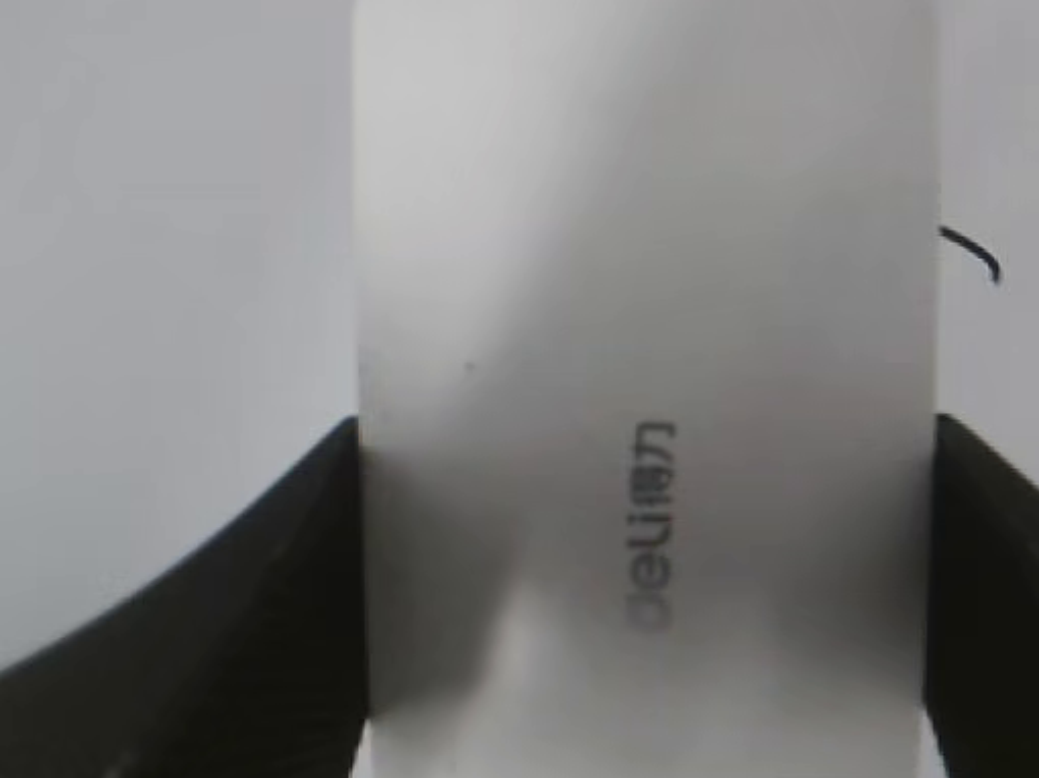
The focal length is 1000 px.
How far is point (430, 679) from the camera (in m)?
0.10
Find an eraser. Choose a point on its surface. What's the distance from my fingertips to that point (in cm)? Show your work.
Where the fingertips would meet: pixel (646, 483), depth: about 12.1 cm
Eraser: pixel (648, 375), depth: about 10.2 cm
Forward = object depth - fingertip depth = 10.2 - 12.1 = -1.9 cm
Right of the fingertips: about 0.0 cm
Down from the fingertips: about -1.5 cm
Straight-line distance = sqrt(forward^2 + right^2 + down^2) = sqrt((-1.9)^2 + 0.0^2 + (-1.5)^2) = 2.4 cm
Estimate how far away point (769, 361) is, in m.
0.10
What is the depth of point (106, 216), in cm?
29.8
